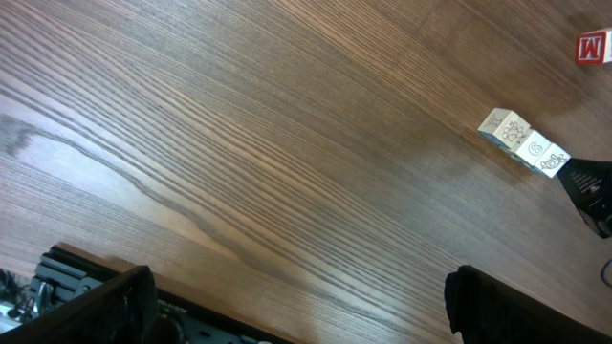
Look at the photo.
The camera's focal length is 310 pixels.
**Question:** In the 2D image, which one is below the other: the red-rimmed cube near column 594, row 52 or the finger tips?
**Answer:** The finger tips appear below the red-rimmed cube near column 594, row 52 in the 2D image.

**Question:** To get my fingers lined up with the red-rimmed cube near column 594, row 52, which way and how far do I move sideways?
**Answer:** From here, 29.5 cm to the right.

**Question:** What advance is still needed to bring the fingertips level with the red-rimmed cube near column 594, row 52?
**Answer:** Looks like 26.8 cm.

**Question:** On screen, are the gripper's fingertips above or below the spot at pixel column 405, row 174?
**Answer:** In the image, the gripper's fingertips are below the spot at pixel column 405, row 174.

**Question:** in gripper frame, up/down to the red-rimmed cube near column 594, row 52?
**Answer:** Go 4.5 cm up.

